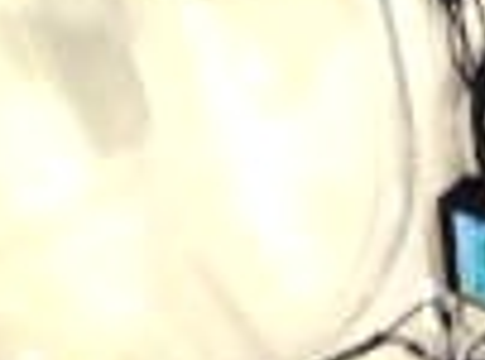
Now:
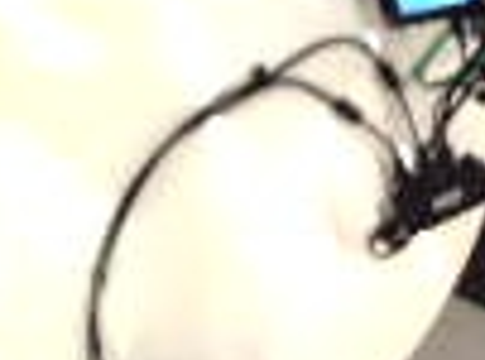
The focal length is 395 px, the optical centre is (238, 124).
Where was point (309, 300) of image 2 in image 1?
out of view
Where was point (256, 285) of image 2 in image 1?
out of view
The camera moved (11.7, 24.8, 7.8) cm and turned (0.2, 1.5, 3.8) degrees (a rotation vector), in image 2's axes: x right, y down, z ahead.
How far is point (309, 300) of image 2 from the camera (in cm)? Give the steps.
In image 1: out of view, so can't triangulate
Estimated depth ≈ 28.7 cm
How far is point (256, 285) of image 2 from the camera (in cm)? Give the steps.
In image 1: out of view, so can't triangulate
Estimated depth ≈ 26.9 cm
